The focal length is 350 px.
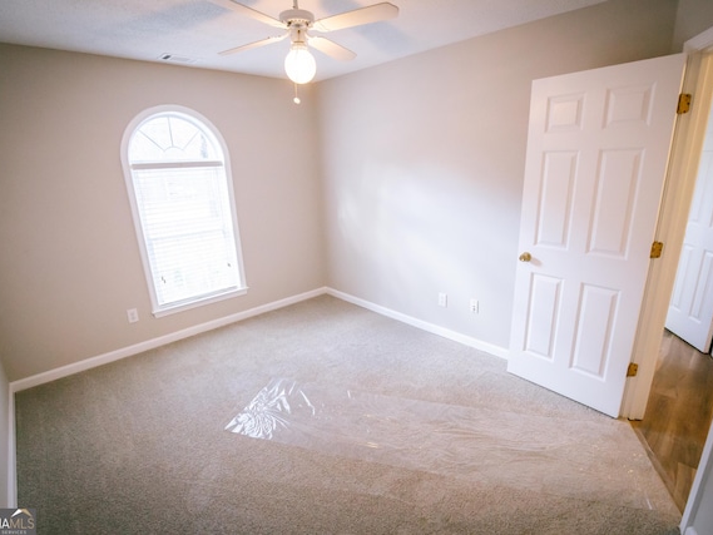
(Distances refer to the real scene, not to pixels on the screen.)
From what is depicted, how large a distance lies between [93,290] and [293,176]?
2.28 meters

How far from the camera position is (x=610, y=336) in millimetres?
2231

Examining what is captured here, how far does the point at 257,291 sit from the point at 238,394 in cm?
159

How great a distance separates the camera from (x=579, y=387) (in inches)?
95.7

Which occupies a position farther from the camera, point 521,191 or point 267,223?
point 267,223

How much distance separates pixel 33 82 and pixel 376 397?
3.41 meters

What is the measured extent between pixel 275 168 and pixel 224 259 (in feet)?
3.83

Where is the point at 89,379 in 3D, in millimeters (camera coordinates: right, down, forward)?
(-2237, 935, 2956)

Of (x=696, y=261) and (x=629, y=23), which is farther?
(x=696, y=261)

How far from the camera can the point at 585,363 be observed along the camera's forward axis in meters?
2.37

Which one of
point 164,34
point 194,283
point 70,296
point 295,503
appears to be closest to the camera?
point 295,503

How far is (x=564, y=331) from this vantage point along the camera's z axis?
2.44m

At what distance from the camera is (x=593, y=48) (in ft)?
7.19

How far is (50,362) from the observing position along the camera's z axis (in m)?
2.94

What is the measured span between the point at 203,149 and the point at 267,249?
124 centimetres

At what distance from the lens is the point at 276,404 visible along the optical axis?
8.44 feet

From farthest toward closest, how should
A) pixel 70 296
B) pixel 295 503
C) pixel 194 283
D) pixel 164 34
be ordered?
pixel 194 283 > pixel 70 296 > pixel 164 34 > pixel 295 503

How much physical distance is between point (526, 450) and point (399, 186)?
2457 millimetres

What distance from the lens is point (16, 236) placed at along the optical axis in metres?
2.67

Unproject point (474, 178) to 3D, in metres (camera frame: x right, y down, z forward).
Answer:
(0.98, -0.74, 2.91)

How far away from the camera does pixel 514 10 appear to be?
2.20m

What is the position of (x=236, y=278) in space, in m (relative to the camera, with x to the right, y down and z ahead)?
(-1.35, 0.13, 3.95)

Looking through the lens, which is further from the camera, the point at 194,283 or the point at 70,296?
the point at 194,283
